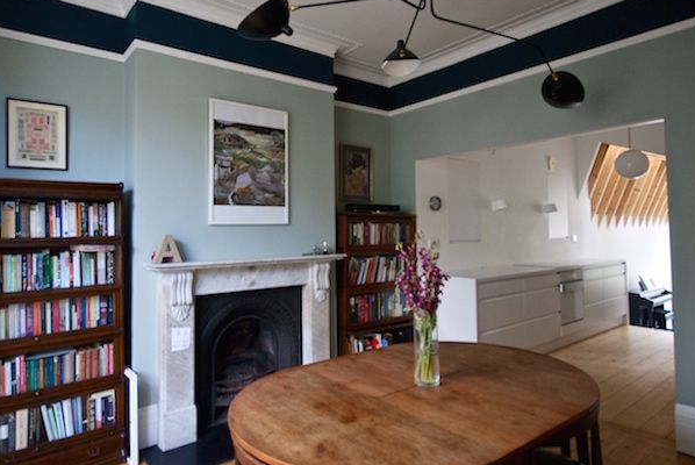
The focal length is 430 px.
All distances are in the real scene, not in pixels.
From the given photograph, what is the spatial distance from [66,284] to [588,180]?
663 cm

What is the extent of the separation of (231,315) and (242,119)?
4.74ft

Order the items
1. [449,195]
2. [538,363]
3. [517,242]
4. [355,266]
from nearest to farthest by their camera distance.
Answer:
1. [538,363]
2. [355,266]
3. [449,195]
4. [517,242]

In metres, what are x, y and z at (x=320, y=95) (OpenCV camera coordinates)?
(-0.24, -1.18, 3.64)

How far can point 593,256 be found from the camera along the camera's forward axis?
667cm

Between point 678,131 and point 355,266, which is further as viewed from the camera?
point 355,266

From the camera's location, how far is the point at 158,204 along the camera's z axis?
2.80 meters

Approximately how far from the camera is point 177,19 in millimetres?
2853

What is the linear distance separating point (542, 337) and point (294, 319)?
2.92 metres

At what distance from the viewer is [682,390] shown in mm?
2726

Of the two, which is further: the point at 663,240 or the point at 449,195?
the point at 663,240

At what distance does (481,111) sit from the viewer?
147 inches

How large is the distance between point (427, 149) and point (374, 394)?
9.98 feet

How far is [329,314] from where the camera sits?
3678 millimetres

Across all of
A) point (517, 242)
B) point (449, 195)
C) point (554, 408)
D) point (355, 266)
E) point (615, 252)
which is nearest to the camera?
point (554, 408)

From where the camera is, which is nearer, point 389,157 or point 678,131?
point 678,131

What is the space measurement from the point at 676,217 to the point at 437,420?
7.48 feet

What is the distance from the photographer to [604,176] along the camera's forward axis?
256 inches

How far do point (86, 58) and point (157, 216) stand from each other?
1176mm

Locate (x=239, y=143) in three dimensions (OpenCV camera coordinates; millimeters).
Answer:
(-800, -664, 3140)

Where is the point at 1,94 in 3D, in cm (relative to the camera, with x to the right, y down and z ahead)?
(-210, -84, 252)

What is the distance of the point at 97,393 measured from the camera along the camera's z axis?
2.59 m

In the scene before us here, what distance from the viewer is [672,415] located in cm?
325
